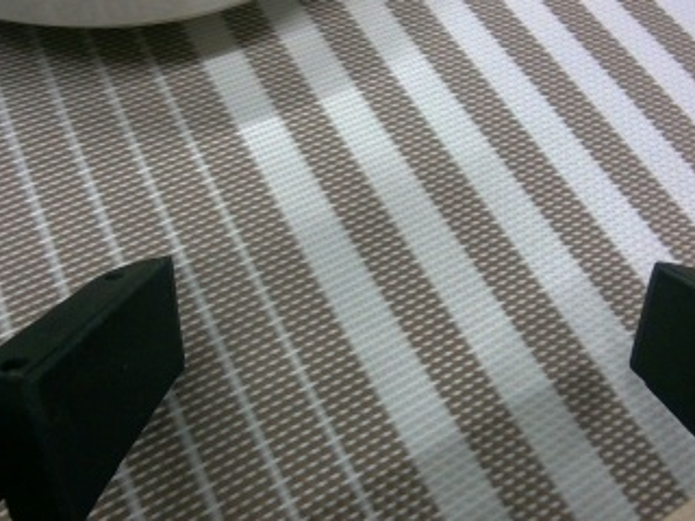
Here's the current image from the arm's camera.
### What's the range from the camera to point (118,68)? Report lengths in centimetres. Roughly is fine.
13 cm

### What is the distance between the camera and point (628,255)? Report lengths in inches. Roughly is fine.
4 in

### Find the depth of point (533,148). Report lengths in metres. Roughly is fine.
0.12 m

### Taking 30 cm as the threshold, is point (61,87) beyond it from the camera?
No

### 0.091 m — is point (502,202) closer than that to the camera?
No

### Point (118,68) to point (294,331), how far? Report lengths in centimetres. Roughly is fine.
9 cm

